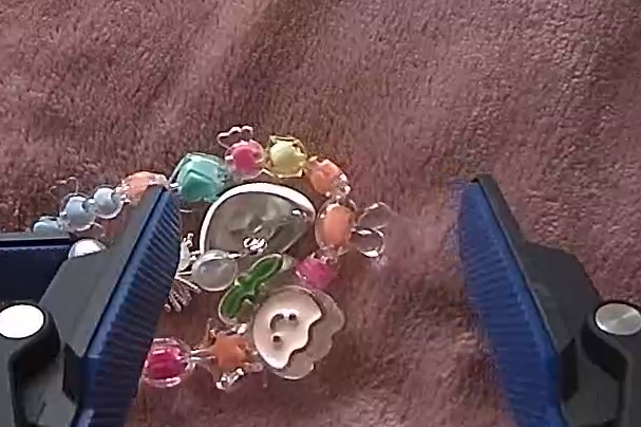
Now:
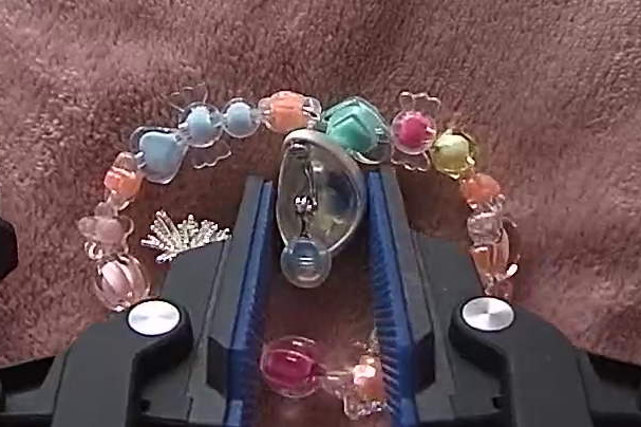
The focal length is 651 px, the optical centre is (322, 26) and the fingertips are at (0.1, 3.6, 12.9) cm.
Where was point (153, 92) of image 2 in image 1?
[64, 188]
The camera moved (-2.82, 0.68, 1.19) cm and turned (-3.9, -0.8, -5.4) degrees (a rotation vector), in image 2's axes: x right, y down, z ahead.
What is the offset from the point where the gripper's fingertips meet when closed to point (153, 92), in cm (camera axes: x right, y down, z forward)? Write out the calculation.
In image 1: (64, 188)
Lens distortion: too large to triangulate
Depth by eye ≈ 13.4 cm
Right of the camera = (x - centre x) · depth / focal length = (153 - 322) · 13.4 / 651 = -3.5 cm
Down from the camera = (y - centre y) · depth / focal length = (92 - 26) · 13.4 / 651 = 1.4 cm
Offset = (right, down, depth) - fingertips = (-3.5, 1.4, 13.4) - (0.1, 3.6, 12.9) = (-3.6, -2.2, 0.5) cm
Between the fingers? no
